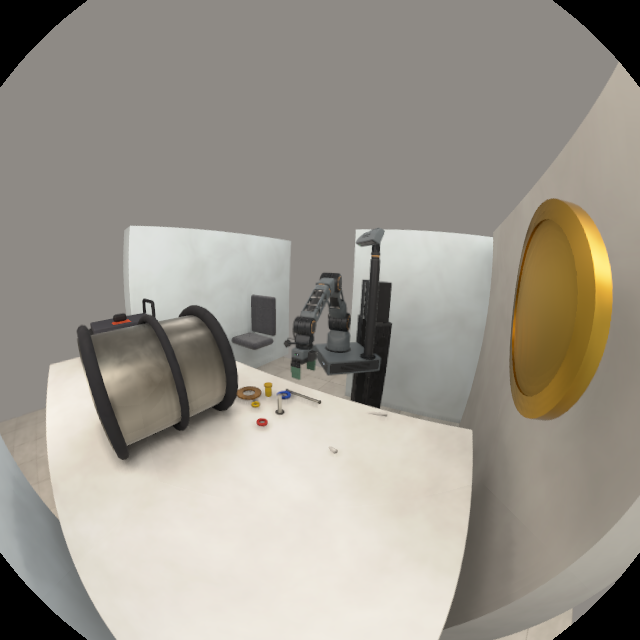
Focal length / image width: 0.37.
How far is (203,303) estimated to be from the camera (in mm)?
2157

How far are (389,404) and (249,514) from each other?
1972mm

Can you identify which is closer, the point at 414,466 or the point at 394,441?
the point at 414,466

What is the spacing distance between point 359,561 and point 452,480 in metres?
0.355

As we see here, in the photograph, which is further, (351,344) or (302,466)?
(351,344)

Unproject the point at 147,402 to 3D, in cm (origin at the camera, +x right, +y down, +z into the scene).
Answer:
(-46.4, 22.2, 49.7)

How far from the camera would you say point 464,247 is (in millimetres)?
1594

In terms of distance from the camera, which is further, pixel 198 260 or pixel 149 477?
pixel 198 260

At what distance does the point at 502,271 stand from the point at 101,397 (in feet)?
5.712

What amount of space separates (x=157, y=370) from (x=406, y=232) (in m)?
1.941

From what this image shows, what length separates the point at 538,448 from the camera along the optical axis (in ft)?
1.113

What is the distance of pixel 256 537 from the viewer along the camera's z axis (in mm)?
345

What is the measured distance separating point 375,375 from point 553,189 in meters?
1.286

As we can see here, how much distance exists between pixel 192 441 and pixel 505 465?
1.010m

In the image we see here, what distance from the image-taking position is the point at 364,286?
1.455m

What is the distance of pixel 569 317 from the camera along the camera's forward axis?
156 mm

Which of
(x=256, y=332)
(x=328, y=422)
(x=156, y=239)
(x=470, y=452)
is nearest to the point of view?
(x=470, y=452)

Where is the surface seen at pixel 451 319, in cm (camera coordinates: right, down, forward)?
(107.6, -0.4, 174.8)

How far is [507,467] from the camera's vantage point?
1.544ft

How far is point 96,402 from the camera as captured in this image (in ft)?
1.169

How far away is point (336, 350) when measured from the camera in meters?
1.359

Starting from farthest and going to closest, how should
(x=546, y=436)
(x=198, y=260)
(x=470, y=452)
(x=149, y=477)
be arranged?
(x=198, y=260) > (x=470, y=452) > (x=149, y=477) > (x=546, y=436)

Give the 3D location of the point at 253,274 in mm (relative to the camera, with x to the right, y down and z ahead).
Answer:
(-781, -535, 2694)
